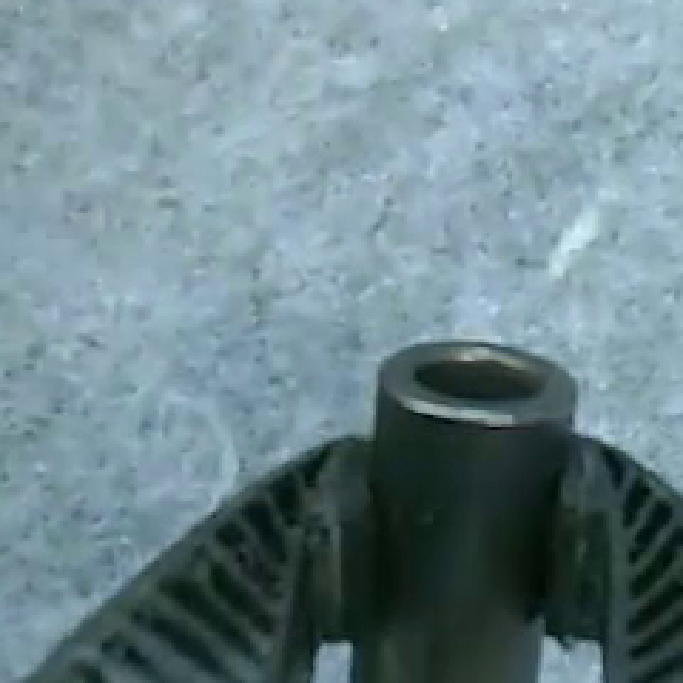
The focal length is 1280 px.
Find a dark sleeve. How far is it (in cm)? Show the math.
Position in the image: (448, 644)
Opposite edges: (372, 539), (555, 563)
Size in the image = √((555 − 372)² + (563 − 539)²) = 185 px
Physical size ≈ 1.7 cm
Distance = focal length × physical size ÷ size in the image = 1280 × 1.7 ÷ 185 = 11.8 cm
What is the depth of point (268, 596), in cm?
10.2
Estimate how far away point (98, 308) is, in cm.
17.8
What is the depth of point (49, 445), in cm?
17.6
